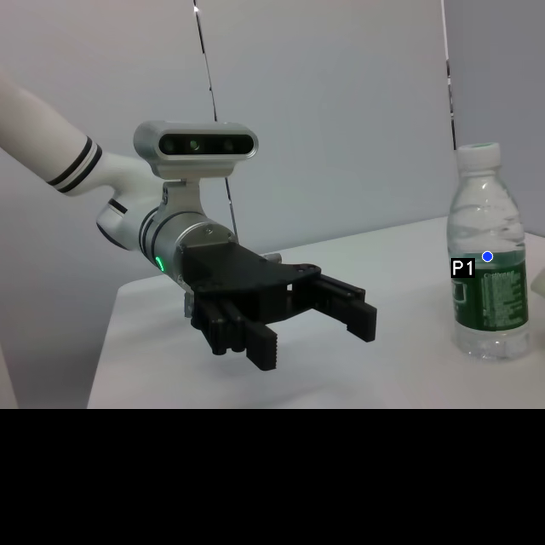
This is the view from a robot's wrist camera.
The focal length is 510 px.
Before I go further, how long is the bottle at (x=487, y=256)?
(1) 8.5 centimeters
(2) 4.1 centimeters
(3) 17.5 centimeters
3
